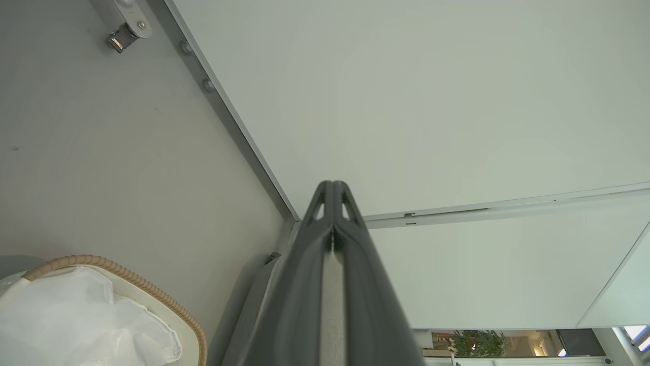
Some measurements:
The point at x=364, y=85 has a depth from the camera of 62.6 cm.
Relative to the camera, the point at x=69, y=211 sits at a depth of 39.5 cm.
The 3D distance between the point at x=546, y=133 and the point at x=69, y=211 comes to 104.9 cm.
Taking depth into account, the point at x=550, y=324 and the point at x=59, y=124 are 192.7 cm apart.
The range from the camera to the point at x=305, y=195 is 90.5 cm.
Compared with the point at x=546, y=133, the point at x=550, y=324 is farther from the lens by 55.6 cm.
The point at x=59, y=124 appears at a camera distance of 39.7 cm.
